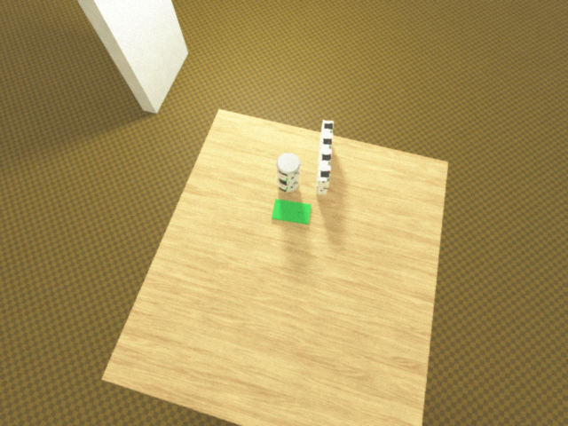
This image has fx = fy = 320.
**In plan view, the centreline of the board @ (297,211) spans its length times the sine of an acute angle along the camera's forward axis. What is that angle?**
around 9°

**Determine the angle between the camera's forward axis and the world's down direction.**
around 22°

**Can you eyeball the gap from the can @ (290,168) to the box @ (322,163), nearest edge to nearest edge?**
around 55 millimetres

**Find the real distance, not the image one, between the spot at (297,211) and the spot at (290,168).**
around 141 millimetres

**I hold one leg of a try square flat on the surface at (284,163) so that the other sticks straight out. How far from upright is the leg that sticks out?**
around 0°

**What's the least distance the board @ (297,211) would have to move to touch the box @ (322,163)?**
around 40 millimetres

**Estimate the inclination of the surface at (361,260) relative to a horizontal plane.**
around 0°

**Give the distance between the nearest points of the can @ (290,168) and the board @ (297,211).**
around 29 millimetres

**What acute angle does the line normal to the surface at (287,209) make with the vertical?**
around 0°

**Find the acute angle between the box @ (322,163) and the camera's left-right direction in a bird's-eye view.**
around 84°

